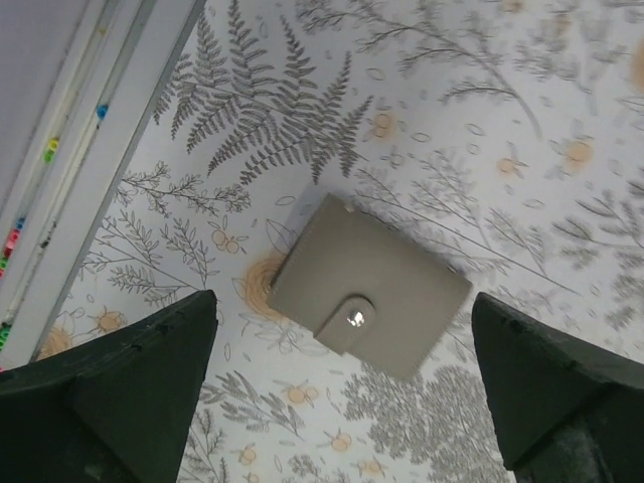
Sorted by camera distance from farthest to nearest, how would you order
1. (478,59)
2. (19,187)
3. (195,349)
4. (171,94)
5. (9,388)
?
(19,187) → (171,94) → (478,59) → (195,349) → (9,388)

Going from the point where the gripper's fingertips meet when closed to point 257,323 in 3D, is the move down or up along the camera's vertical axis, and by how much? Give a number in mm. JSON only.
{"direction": "down", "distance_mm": 34}

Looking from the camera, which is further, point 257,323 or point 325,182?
point 257,323

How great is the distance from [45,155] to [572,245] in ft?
1.096

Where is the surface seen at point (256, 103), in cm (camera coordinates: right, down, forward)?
(-3.9, -8.2, 26.0)

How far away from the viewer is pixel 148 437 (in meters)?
0.102

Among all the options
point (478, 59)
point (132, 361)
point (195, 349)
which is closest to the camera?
point (132, 361)

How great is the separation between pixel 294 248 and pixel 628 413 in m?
0.212

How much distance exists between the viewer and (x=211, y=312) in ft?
0.485

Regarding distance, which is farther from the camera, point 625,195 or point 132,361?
point 625,195

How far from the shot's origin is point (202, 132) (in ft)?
0.877

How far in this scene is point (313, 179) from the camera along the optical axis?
265 mm

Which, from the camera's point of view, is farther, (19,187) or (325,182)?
(19,187)

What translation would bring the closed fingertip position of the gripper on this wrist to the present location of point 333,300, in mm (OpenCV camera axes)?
(1, 16, 117)

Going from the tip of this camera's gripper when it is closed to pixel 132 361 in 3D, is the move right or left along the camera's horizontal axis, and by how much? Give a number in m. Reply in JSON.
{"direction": "left", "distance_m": 0.047}

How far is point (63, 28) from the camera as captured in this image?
276 millimetres

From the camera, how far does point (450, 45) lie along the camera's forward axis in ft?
0.793

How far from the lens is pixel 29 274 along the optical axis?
0.301 meters

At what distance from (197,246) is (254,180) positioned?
0.056 metres

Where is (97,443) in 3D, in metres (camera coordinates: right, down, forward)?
(-0.042, 0.038, 0.082)

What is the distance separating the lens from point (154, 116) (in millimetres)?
269

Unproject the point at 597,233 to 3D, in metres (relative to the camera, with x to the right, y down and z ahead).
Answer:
(0.168, -0.005, 0.253)

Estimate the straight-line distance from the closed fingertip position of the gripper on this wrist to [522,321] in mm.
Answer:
60

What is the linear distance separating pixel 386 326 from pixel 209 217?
0.130 m

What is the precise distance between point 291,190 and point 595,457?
0.218 metres

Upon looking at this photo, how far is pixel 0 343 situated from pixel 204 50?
254 millimetres

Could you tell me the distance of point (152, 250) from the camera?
0.937ft
